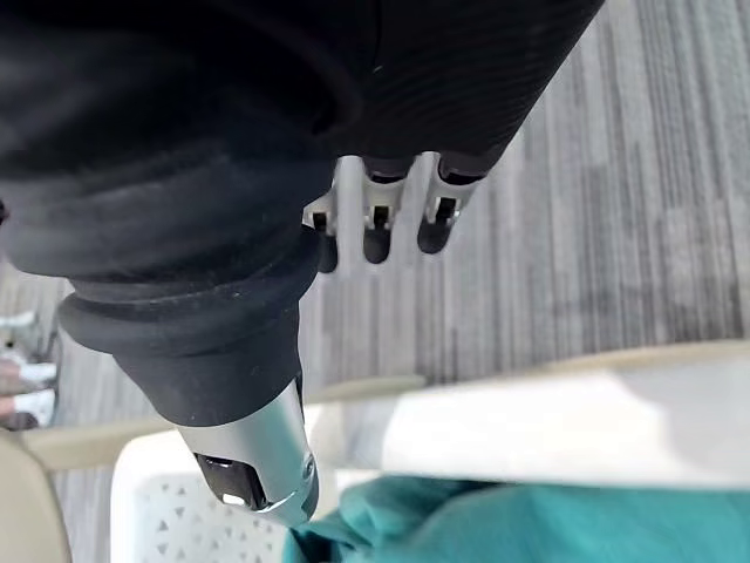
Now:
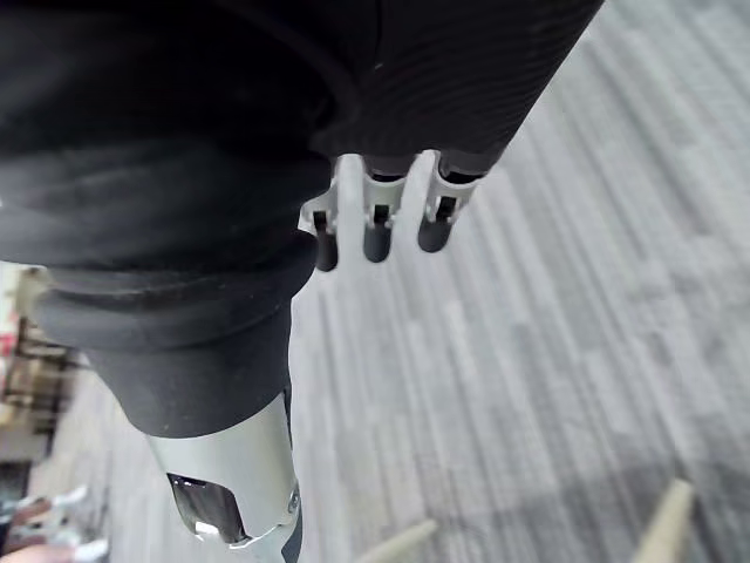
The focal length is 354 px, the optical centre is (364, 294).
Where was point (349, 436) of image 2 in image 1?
[342, 289]
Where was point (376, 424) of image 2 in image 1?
[377, 278]
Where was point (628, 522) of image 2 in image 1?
hidden
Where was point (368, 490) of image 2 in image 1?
[354, 342]
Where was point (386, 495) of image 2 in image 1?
[373, 348]
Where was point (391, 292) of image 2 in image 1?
hidden
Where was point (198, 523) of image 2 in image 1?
on the gripper
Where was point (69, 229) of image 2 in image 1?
on the gripper
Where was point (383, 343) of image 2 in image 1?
hidden
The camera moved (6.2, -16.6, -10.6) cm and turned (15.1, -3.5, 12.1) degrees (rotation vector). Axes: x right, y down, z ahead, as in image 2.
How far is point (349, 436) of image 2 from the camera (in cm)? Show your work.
Same point in image 1: (342, 289)
Lens distortion: small
With the camera's turn undone = (342, 289) rotated by (-15.1, 3.5, -12.1) degrees = (373, 386)
Parallax in y = 386 - 436 = -50 px
Pixels from centre = 386 - 294 = 92 px
Depth = (focal length · move down - pixels from centre · move ahead) / parallax = (354 · (-16.6) - 92 · (-10.6)) / (-50) = (-5876.4 - (-975.2)) / (-50) = -4901.2 / (-50) = 98.0 cm
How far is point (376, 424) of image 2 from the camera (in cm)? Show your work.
Same point in image 1: (377, 278)
Lens distortion: small
With the camera's turn undone = (377, 278) rotated by (-15.1, 3.5, -12.1) degrees = (406, 367)
Parallax in y = 367 - 424 = -57 px
Pixels from centre = 367 - 294 = 73 px
Depth = (focal length · move down - pixels from centre · move ahead) / parallax = (354 · (-16.6) - 73 · (-10.6)) / (-57) = (-5876.4 - (-773.8)) / (-57) = -5102.6 / (-57) = 89.5 cm
